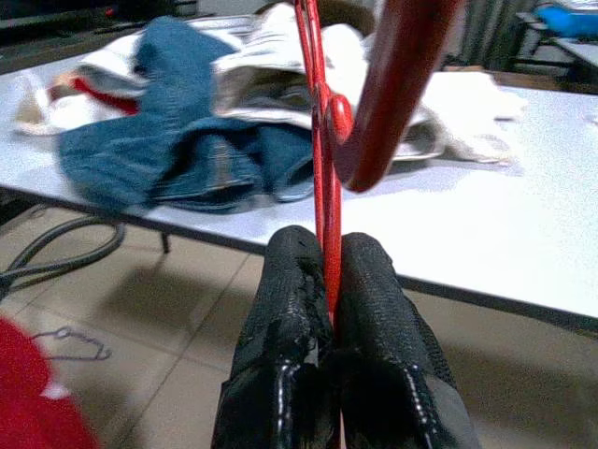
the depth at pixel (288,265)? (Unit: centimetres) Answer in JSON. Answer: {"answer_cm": 7.2}
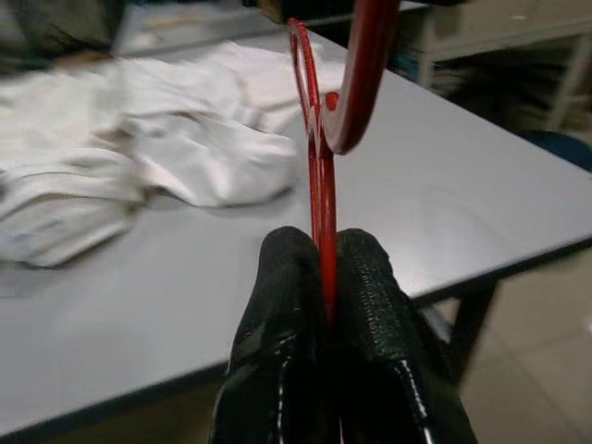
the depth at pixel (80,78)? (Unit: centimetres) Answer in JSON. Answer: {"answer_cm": 53.8}
